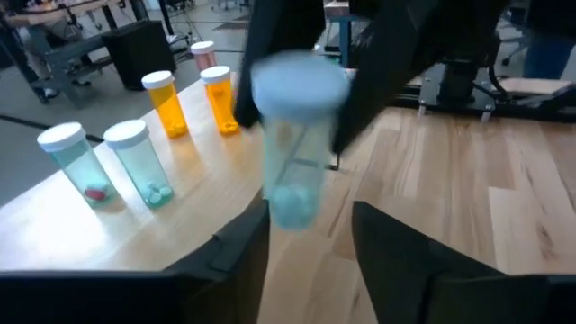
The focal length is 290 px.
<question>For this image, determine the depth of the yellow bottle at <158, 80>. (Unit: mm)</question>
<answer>262 millimetres</answer>
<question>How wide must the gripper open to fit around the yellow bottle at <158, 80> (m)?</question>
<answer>0.023 metres</answer>
